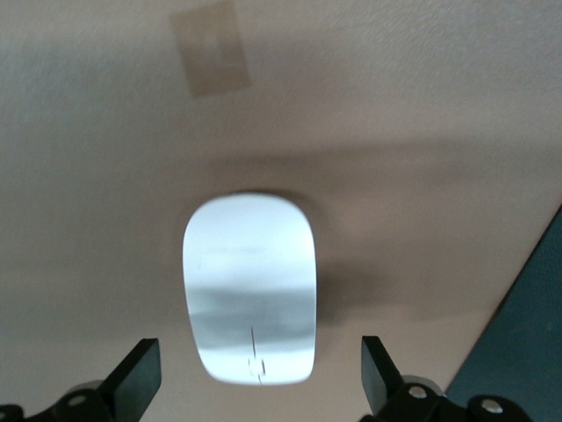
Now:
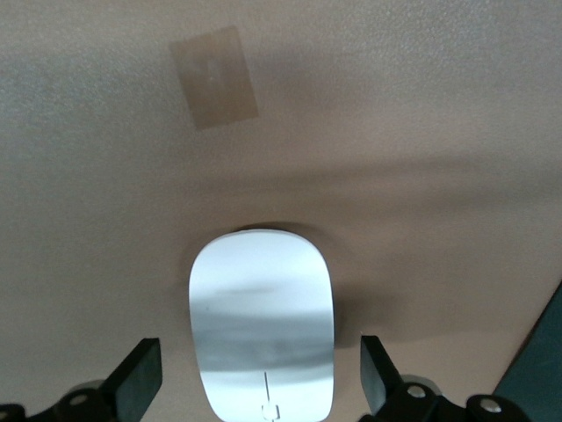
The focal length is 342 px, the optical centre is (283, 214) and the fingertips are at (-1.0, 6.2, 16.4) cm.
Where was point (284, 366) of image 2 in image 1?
[271, 333]
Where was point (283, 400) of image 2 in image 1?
[269, 362]
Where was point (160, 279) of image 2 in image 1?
[156, 239]
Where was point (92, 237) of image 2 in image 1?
[94, 199]
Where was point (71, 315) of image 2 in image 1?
[73, 273]
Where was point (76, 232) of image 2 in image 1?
[79, 193]
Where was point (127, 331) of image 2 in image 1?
[125, 289]
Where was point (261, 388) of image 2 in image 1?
[248, 346]
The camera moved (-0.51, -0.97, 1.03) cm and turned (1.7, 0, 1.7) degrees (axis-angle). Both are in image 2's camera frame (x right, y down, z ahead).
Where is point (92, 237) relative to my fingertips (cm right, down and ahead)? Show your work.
Same point in image 1: (94, 199)
Lens distortion: small
Without the rotation = (94, 199) rotated by (-1.7, 0, -1.7) degrees = (94, 215)
Parallax in y = 215 − 237 = -22 px
Pixels from centre = 215 − 214 = 1 px
Depth = (focal length × move down − pixels from centre × move ahead) / parallax = (342 × (-0.97) − 1 × 1.03) / (-22) = (-331.74 − 1.03) / (-22) = -332.77 / (-22) = 15.1 cm
Right of the camera = (x − centre x) × depth / focal length = (92 − 283) × 15.1 / 342 = -8.4 cm
Down from the camera = (y − centre y) × depth / focal length = (237 − 214) × 15.1 / 342 = 1.0 cm
Offset = (right, down, depth) − fingertips = (-8.4, 1.0, 15.1) − (-1.0, 6.2, 16.4) = (-7.4, -5.2, -1.3) cm
Would the fingertips close on that exact spot? no
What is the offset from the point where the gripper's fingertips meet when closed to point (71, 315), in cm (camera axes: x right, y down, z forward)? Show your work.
Same point in image 1: (73, 273)
Lens distortion: small
Without the rotation = (73, 273) rotated by (-1.7, 0, -1.7) degrees = (74, 290)
Parallax in y = 290 − 315 = -25 px
Pixels from centre = 290 − 214 = 76 px
Depth = (focal length × move down − pixels from centre × move ahead) / parallax = (342 × (-0.97) − 76 × 1.03) / (-25) = (-331.74 − 78.28) / (-25) = -410.02 / (-25) = 16.4 cm
Right of the camera = (x − centre x) × depth / focal length = (71 − 283) × 16.4 / 342 = -10.2 cm
Down from the camera = (y − centre y) × depth / focal length = (315 − 214) × 16.4 / 342 = 4.8 cm
Offset = (right, down, depth) − fingertips = (-10.2, 4.8, 16.4) − (-1.0, 6.2, 16.4) = (-9.2, -1.4, 0.0) cm
Would the fingertips close on that exact spot? no
